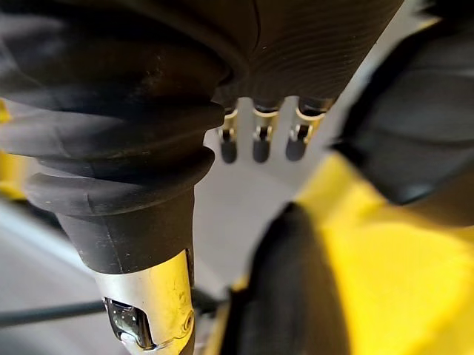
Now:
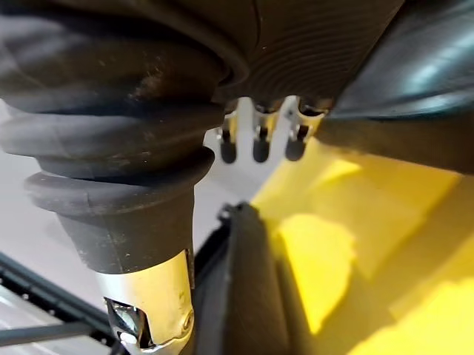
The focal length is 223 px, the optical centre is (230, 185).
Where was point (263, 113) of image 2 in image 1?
on the gripper
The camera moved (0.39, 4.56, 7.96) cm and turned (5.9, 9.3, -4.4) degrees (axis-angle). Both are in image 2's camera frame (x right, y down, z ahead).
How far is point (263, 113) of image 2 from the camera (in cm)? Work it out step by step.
Same point in image 1: it moves with the camera, so can't triangulate
Depth by eye ≈ 13.6 cm
